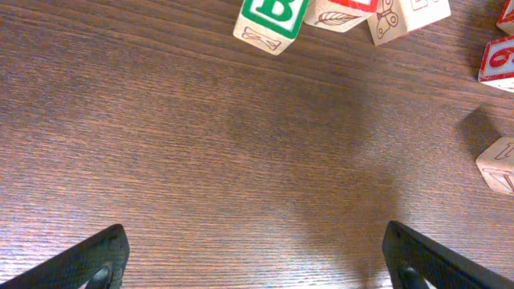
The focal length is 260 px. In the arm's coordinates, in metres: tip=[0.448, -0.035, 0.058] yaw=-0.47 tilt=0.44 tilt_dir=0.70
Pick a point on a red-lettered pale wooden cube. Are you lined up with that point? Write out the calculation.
Red-lettered pale wooden cube: at (496, 67)
Where the gripper would land: (237, 194)
Offset right in the picture ≈ 0.174 m
Offset up in the picture ≈ 0.083 m
Picture right, in the arm's axes = (cos(yaw), sin(yaw)) = (cos(-0.47), sin(-0.47)) = (0.892, -0.453)
Picture up, in the arm's axes = (-sin(yaw), cos(yaw)) = (0.453, 0.892)
Move = offset right × picture right + offset up × picture up = 0.174 × (0.892, -0.453) + 0.083 × (0.453, 0.892) = (0.193, -0.005) m
Target = tip + move = (0.448, -0.035) + (0.193, -0.005) = (0.641, -0.040) m
Distance to move = √(0.193² + (-0.005)²) = 0.193 m
Lined up (within 0.02 m)? 0.193 ≥ 0.02, so no
